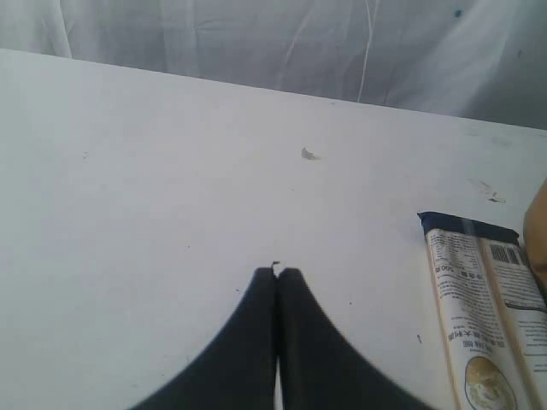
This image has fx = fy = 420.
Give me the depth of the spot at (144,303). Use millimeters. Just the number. 313
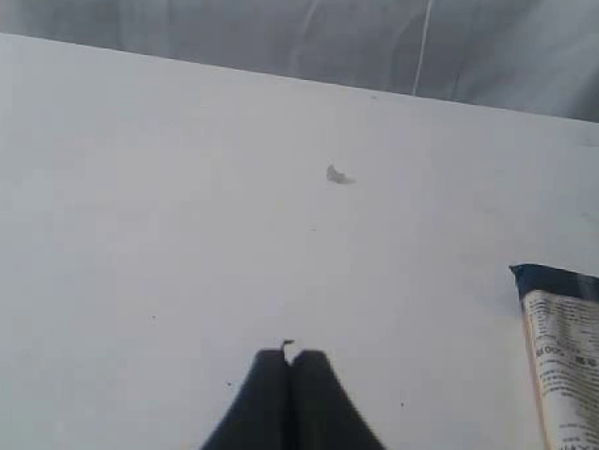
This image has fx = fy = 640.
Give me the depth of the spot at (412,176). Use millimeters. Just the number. 551
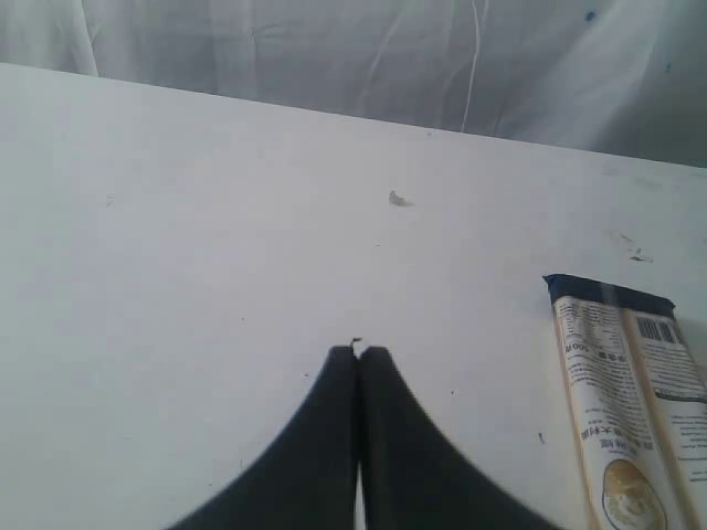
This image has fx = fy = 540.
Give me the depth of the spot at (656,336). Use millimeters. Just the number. 376
